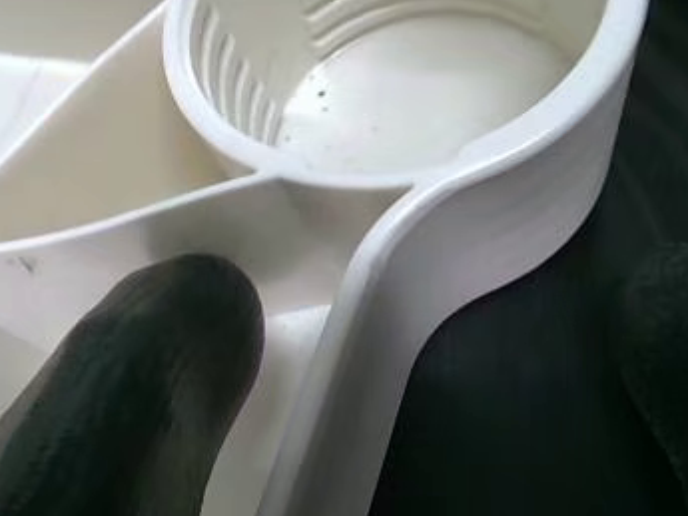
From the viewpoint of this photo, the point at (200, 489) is 77 millimeters away.
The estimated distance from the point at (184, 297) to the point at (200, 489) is 19 millimeters.
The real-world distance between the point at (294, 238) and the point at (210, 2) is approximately 41 millimeters.
